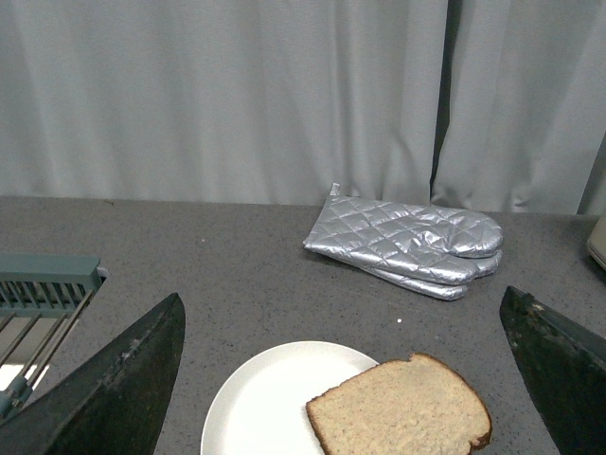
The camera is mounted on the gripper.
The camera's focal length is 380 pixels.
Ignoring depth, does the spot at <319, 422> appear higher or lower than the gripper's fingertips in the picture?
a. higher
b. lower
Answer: b
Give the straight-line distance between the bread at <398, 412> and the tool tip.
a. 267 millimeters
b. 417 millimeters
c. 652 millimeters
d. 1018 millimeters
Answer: a
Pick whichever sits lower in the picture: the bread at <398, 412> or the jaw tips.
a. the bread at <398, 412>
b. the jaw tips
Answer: a
